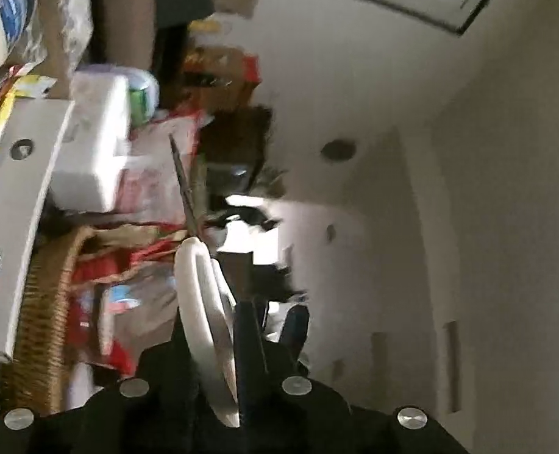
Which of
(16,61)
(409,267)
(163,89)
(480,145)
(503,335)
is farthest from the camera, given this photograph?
(409,267)

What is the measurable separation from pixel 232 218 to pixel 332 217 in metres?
1.162

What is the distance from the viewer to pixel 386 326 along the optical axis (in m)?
3.155

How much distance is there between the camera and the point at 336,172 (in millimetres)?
3758

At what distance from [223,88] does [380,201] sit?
1927 millimetres

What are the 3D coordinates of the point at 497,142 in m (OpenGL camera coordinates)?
(1.645, 0.595, -2.413)

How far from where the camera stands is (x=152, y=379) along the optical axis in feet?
0.264

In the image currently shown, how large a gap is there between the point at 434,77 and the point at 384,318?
202.9 cm

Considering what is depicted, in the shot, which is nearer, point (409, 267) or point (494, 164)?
point (494, 164)

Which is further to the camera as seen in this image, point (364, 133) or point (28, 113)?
point (364, 133)

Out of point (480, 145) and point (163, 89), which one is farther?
point (480, 145)

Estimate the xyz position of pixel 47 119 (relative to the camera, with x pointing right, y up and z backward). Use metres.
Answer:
(-0.208, 0.099, -0.284)

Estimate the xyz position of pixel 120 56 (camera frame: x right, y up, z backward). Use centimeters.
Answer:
(-51.7, 58.0, -108.8)

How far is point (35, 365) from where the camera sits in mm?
283

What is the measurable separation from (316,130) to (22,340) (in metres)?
2.978

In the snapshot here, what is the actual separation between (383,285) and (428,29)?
2131 mm

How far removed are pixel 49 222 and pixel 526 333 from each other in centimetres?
270.2

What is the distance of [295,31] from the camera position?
2.049m

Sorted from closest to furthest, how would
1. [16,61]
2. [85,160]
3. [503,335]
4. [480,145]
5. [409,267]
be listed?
[16,61] → [85,160] → [503,335] → [480,145] → [409,267]

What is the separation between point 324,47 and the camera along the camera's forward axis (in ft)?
7.221

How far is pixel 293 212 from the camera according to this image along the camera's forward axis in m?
4.400

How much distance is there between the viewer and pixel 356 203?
3728 millimetres

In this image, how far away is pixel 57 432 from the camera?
0.061 meters
